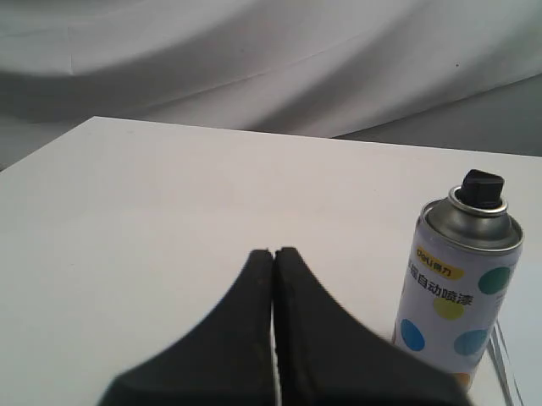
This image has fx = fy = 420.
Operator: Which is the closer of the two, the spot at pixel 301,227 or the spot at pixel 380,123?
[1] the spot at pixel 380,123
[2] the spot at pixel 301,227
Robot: [2] the spot at pixel 301,227
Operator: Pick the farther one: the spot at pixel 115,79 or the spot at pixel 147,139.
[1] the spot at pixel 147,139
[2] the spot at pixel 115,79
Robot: [2] the spot at pixel 115,79
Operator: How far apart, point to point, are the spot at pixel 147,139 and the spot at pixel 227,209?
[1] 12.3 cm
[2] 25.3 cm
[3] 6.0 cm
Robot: [2] 25.3 cm
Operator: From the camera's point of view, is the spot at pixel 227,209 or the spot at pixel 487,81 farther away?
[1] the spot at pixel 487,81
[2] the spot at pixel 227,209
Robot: [1] the spot at pixel 487,81
